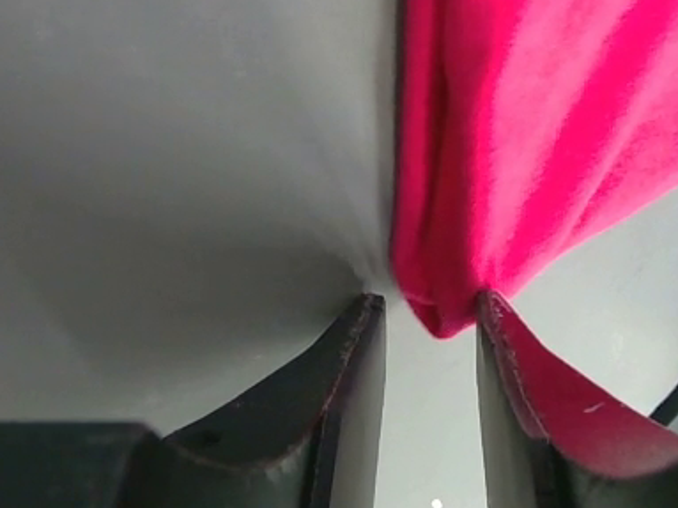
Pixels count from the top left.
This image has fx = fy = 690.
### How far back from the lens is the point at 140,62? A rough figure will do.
9 cm or so.

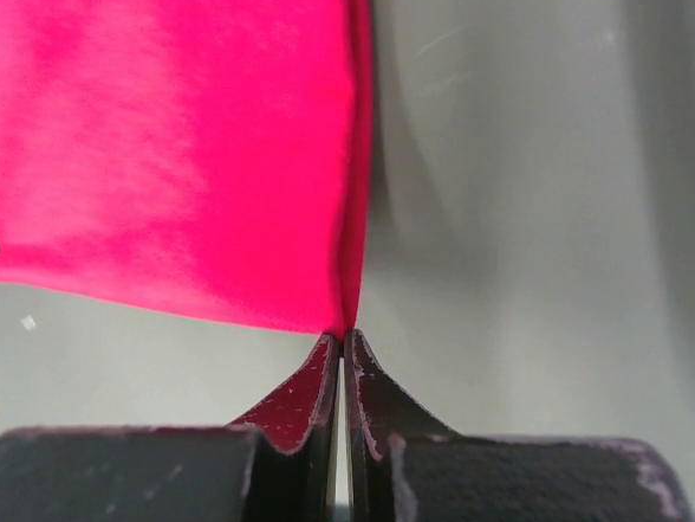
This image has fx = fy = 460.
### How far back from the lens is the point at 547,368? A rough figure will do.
16 cm or so.

